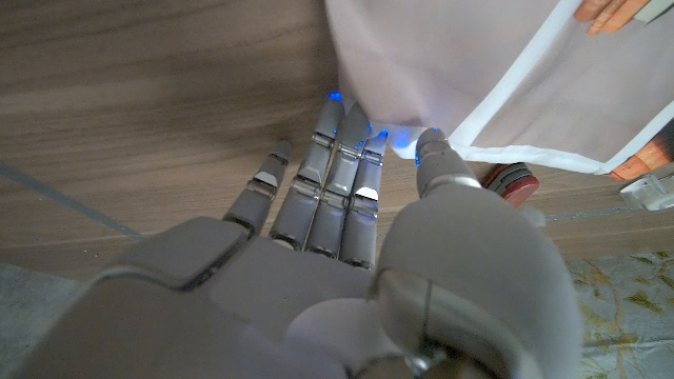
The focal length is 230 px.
Operator: how far away is the swiss knife from the camera in this shot
Robot: About 21.2 centimeters.
Operator: Quick one: depth of the spot at (519, 25)?
Robot: About 11.7 centimeters.
Operator: The spot at (306, 173) or the spot at (510, 186): which one is farther away from the camera?
Robot: The spot at (510, 186).
